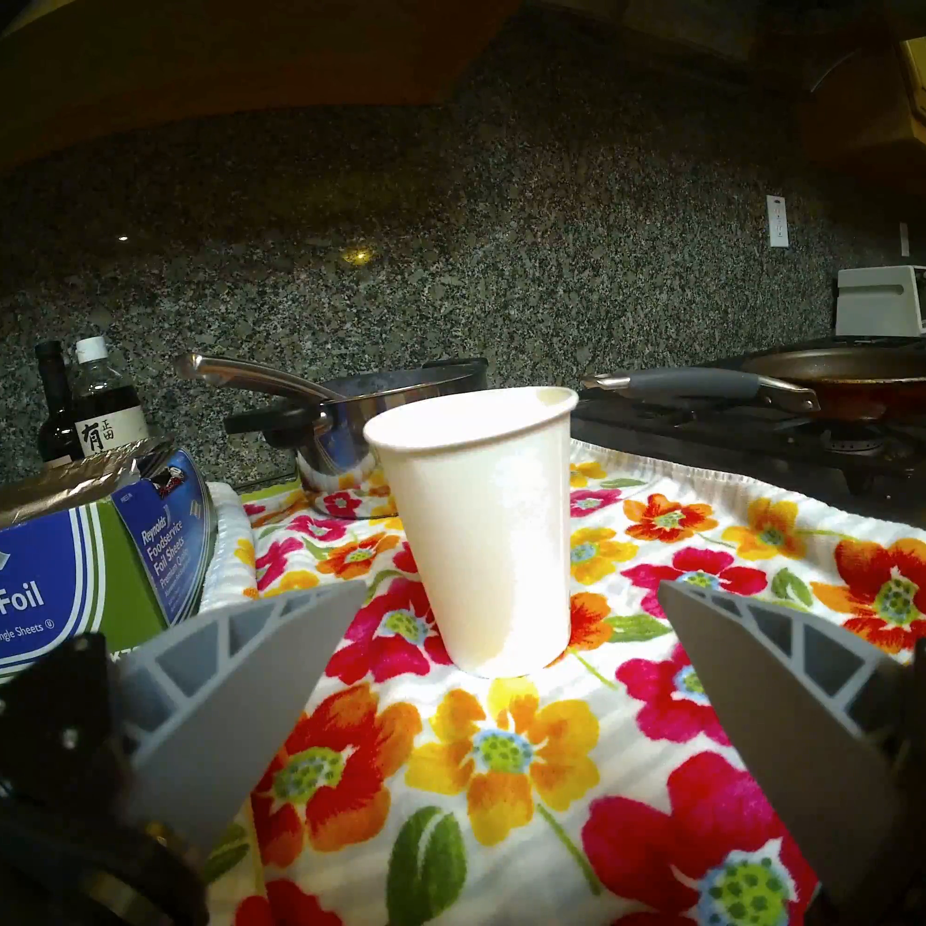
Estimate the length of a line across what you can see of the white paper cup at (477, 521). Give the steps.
Physical span ≈ 12.5 cm
Edges: (468, 392), (488, 677)
Span in pixels = √((488 − 468)² + (677 − 392)²) = 286 px
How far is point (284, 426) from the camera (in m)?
0.304
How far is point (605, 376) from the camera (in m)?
0.303
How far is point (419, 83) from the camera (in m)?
0.504
